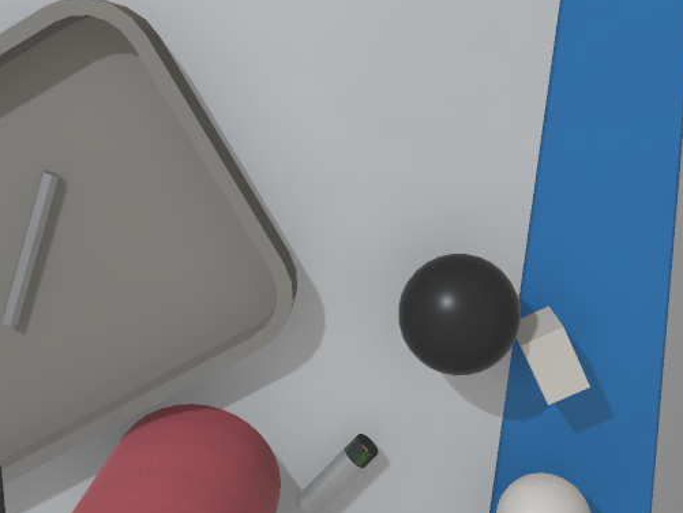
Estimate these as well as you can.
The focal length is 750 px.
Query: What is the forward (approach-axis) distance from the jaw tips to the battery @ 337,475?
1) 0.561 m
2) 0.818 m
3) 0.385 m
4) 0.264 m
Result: 4
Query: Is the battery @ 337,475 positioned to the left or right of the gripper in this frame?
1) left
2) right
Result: 1
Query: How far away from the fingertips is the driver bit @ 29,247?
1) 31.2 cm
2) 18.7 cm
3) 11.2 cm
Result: 1
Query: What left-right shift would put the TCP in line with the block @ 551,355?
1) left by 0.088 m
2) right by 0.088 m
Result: 2
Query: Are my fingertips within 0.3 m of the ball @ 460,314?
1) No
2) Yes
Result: 2
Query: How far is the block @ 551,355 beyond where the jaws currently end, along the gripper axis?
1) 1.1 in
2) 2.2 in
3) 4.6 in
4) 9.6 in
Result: 4
